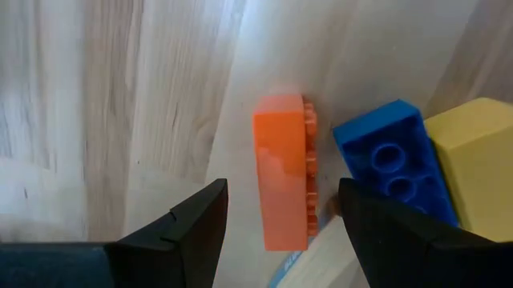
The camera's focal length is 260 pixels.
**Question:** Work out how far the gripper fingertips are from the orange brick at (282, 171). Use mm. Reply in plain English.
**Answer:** The Euclidean distance from the gripper fingertips to the orange brick at (282, 171) is 12 millimeters.

